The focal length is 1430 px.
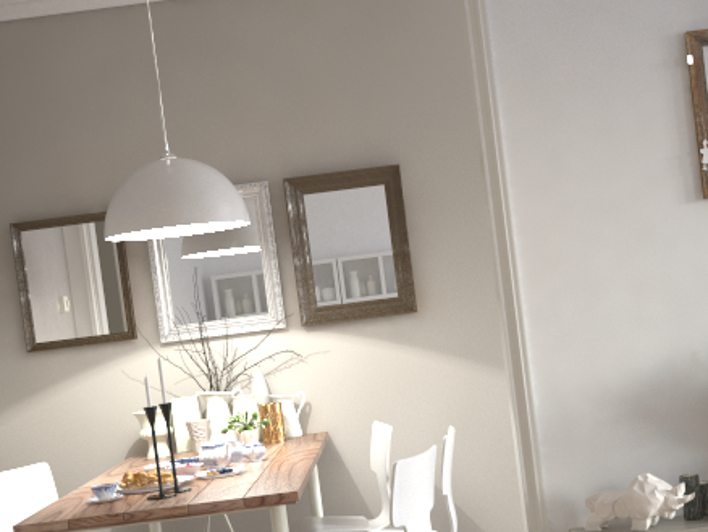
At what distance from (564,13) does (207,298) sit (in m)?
2.60

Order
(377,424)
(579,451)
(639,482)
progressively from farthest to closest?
1. (377,424)
2. (579,451)
3. (639,482)

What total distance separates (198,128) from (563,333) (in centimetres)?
264

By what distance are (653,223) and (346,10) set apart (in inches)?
100

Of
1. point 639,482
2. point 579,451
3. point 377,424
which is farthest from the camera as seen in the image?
point 377,424

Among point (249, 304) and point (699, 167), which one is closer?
point (699, 167)

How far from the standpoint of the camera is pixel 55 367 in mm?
6223

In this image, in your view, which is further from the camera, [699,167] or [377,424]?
[377,424]

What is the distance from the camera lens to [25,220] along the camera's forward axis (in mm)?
6244

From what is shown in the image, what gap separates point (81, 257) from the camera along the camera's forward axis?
6.23 meters

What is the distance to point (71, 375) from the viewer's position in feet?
20.4

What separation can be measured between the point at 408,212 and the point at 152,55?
1284mm

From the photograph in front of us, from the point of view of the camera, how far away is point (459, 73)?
6.21 meters

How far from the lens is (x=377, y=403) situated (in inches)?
244

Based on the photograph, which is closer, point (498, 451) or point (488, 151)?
point (488, 151)

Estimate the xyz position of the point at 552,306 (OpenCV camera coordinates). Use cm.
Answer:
(56, 12, 405)

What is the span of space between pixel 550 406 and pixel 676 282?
50 centimetres

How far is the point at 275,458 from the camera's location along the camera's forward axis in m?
5.28

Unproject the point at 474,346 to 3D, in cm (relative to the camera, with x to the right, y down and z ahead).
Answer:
(52, 35, 618)

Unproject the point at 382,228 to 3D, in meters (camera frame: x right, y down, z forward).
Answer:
(0.12, -0.16, 6.20)

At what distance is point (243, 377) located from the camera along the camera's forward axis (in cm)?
620

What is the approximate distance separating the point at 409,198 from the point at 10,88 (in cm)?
178

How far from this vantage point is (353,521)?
584 cm
